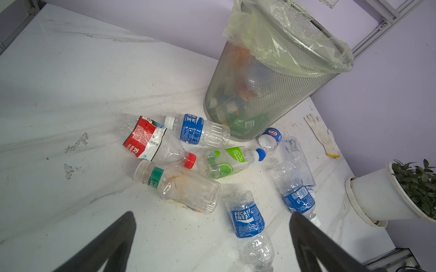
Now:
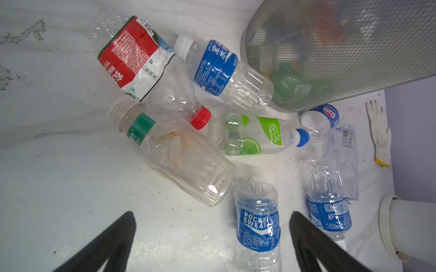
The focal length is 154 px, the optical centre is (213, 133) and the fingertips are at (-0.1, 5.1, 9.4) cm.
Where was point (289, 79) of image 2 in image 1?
[238, 121]
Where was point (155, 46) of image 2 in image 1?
[154, 127]
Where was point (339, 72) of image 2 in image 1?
[265, 108]
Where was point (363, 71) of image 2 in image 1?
[277, 103]
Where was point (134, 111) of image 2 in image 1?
[150, 167]
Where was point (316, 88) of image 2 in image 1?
[258, 120]
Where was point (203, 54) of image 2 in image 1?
[182, 123]
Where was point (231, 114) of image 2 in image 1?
[208, 152]
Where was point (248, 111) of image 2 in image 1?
[219, 147]
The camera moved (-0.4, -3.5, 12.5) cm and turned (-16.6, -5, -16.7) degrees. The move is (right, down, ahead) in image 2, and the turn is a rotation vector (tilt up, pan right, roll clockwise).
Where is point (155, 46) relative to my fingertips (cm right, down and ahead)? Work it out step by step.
Same point in image 1: (154, 127)
Lens distortion: small
Corrected for the turn = (154, 127) rotated by (16.6, 5, 16.7) degrees = (176, 66)
Disparity in x = 176 - 155 = 21 px
Pixels from centre = 176 - 213 = -37 px
Depth = (focal length * move right - pixels from centre * move ahead) / disparity = (154 * (-0.4) - (-37) * 12.5) / 21 = (-61.6 - (-462.5)) / 21 = 400.9 / 21 = 19.1 cm
Right of the camera ≈ -7.2 cm
Down from the camera ≈ -10.2 cm
Offset = (right, down, depth) - fingertips = (-7.2, -10.2, 19.1) - (-0.1, 5.1, 9.4) = (-7.1, -15.3, 9.7) cm
Between the fingers? no
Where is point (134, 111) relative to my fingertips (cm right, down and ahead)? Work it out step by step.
Same point in image 1: (150, 167)
Lens distortion: small
Corrected for the turn = (150, 167) rotated by (16.6, 5, 16.7) degrees = (165, 105)
Disparity in x = 165 - 134 = 31 px
Pixels from centre = 165 - 213 = -48 px
Depth = (focal length * move right - pixels from centre * move ahead) / disparity = (154 * (-0.4) - (-48) * 12.5) / 31 = (-61.6 - (-600)) / 31 = 538.4 / 31 = 17.4 cm
Right of the camera = (x - centre x) * depth / focal length = (134 - 213) * 17.4 / 154 = -8.9 cm
Down from the camera = (y - centre y) * depth / focal length = (111 - 133) * 17.4 / 154 = -2.5 cm
Offset = (right, down, depth) - fingertips = (-8.9, -2.5, 17.4) - (-0.1, 5.1, 9.4) = (-8.8, -7.6, 8.0) cm
Between the fingers? no
